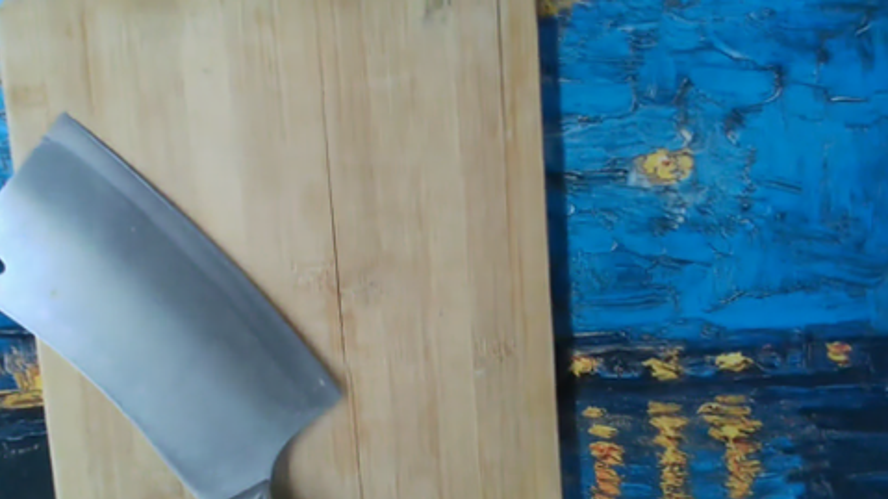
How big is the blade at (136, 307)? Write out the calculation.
True size ≈ 16.5 cm
Edges: (6, 188), (284, 442)
Size in the image = sqrt((284 - 6)^2 + (442 - 188)^2) = 377 px
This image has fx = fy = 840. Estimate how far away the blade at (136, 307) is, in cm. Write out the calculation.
Depth = focal length * true size / size in the image = 840 * 16.5 / 377 = 36.8 cm
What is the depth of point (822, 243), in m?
0.41
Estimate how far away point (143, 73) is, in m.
0.36
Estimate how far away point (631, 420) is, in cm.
41.0
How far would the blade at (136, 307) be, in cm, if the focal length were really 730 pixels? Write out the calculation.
Depth = focal length * true size / size in the image = 730 * 16.5 / 377 = 31.9 cm
